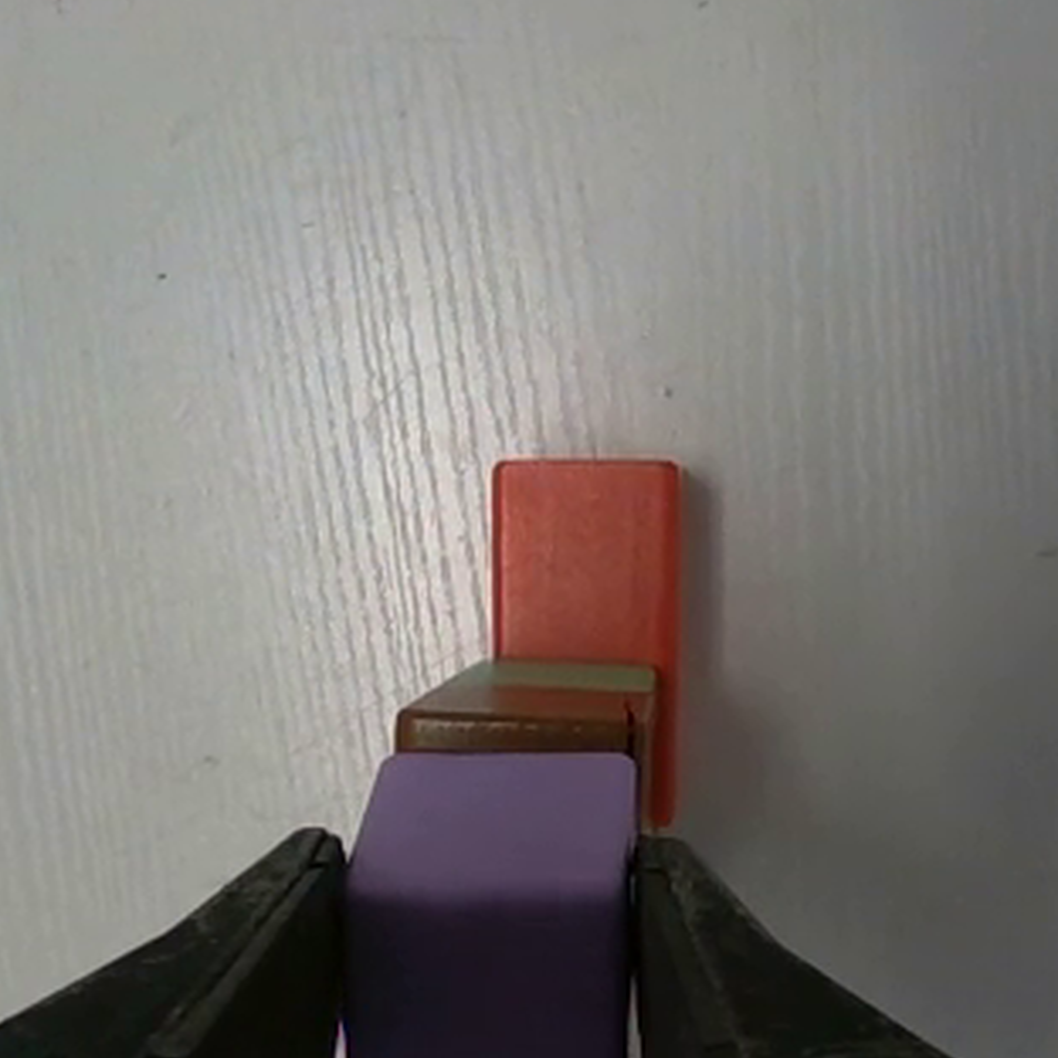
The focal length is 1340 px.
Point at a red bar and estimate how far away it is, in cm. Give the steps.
Location: (584, 534)
Edge pixels: (496, 644), (676, 644)
Size in pixels = 676 - 496 = 180 px
Real size ≈ 2.9 cm
Distance = focal length · real size / size in pixels = 1340 · 2.9 / 180 = 21.6 cm
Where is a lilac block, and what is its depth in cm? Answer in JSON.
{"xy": [486, 873], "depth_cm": 13.5}
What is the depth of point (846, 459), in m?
0.233
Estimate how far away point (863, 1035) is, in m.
0.088
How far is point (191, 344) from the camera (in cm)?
24.4
